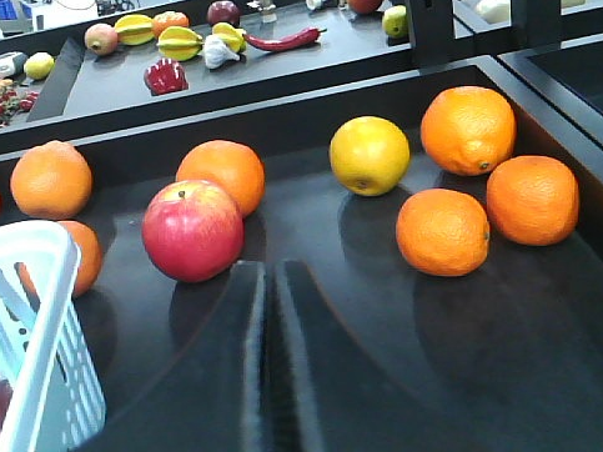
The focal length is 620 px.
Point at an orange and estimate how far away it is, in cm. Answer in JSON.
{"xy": [532, 190], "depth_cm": 51.1}
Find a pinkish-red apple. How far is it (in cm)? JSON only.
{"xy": [194, 227], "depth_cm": 56.5}
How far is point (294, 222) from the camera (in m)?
0.67
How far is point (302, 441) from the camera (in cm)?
6.6
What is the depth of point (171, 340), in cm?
53.8
